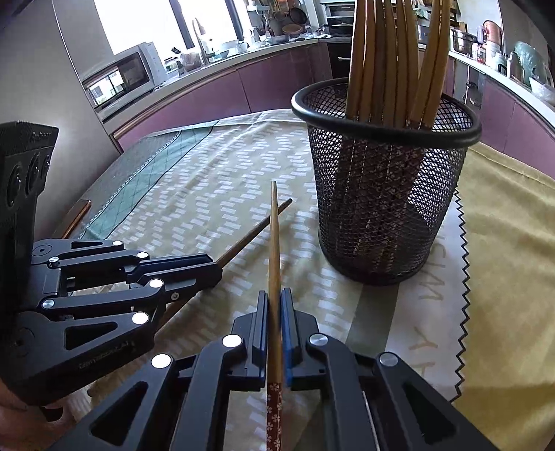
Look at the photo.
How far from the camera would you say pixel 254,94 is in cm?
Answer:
Around 113.8 centimeters.
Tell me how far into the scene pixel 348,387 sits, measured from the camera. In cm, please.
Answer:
Pixel 348,387 sits about 5.2 centimeters away.
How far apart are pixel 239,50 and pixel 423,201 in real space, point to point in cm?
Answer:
Looks like 213.3 centimeters.
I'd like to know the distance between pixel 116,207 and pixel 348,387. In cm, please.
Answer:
Roughly 33.9 centimeters in a straight line.
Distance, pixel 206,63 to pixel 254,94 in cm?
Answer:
That's roughly 57.2 centimeters.
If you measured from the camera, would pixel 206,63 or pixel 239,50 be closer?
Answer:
The nearer one is pixel 206,63.
